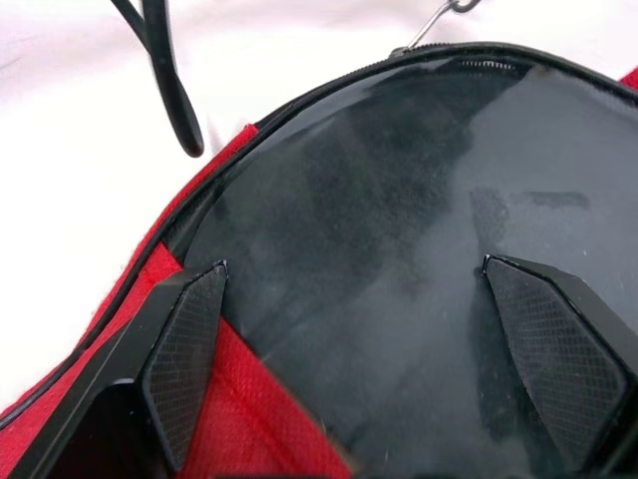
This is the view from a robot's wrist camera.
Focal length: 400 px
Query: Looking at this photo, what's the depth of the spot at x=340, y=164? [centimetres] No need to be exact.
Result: Roughly 12 cm
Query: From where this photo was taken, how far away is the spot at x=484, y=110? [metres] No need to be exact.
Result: Roughly 0.13 m
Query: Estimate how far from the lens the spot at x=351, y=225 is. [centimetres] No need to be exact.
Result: Roughly 11 cm
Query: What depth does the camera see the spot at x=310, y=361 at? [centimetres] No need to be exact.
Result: Roughly 9 cm
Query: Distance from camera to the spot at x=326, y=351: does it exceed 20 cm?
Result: No
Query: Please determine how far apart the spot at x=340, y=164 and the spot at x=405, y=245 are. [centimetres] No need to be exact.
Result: Roughly 3 cm
